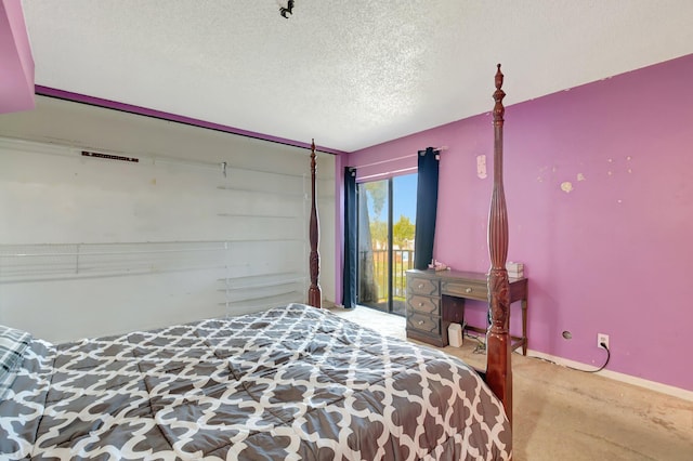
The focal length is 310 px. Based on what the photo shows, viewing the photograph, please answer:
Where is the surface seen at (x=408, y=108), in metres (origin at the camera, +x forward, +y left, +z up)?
(3.12, -0.62, 1.21)

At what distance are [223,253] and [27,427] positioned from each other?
3.09 metres

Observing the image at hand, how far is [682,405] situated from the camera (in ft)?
7.00

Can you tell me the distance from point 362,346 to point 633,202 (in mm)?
2425

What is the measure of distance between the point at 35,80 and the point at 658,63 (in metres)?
4.84

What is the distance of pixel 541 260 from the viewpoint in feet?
9.61

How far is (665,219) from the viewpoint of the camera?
230cm

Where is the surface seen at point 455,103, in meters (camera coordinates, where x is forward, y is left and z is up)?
(2.99, -1.04, 1.21)

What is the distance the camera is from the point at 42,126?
9.62 feet

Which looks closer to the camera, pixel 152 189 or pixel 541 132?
pixel 541 132

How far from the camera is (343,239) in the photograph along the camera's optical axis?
192 inches

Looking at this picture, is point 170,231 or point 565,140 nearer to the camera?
point 565,140

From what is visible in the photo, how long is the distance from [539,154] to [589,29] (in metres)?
1.18

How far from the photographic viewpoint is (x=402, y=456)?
1096 mm

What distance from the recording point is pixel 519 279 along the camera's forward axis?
9.55 feet

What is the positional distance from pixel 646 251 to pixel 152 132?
476cm

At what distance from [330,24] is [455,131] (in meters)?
2.15

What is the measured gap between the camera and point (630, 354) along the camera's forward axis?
8.00 feet

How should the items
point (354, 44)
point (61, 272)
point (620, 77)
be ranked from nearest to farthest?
1. point (354, 44)
2. point (620, 77)
3. point (61, 272)

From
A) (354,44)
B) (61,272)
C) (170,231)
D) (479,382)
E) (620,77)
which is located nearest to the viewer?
(479,382)

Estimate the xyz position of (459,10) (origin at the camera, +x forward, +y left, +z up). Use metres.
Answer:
(1.74, -0.63, 1.22)

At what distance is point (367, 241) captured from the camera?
15.9 feet

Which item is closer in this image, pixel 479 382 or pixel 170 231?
pixel 479 382
